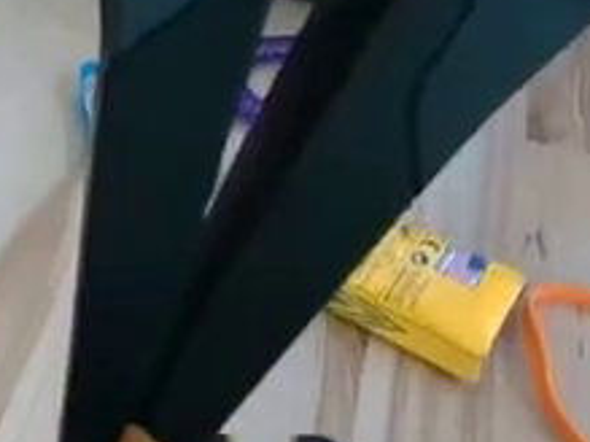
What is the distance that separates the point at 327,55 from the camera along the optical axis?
7.6 centimetres

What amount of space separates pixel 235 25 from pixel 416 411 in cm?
19.8

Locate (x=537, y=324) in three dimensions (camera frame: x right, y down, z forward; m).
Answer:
(0.073, 0.032, 0.275)

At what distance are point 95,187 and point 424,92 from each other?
28 millimetres

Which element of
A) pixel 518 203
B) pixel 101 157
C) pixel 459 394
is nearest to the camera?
pixel 101 157

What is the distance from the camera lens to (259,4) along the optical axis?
70 mm

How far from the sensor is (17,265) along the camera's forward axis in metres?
0.263

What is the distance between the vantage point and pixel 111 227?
7.1cm

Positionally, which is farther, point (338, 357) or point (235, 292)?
point (338, 357)

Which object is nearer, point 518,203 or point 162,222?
point 162,222

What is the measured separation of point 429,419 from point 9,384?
119 millimetres

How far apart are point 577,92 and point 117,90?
0.319 metres

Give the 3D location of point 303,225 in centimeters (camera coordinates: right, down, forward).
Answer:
(0.0, 0.0, 7.4)

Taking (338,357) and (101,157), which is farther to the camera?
(338,357)

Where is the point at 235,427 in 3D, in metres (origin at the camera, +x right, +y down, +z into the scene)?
(-0.017, 0.057, 0.238)

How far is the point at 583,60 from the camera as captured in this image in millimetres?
375

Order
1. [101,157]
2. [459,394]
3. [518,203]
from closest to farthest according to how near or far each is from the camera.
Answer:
[101,157] < [459,394] < [518,203]

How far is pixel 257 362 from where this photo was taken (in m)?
0.075

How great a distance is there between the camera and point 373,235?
2.96 inches

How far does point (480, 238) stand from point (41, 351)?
14.9 cm

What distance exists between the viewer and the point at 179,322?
0.074m

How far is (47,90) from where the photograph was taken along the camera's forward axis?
31.7 centimetres
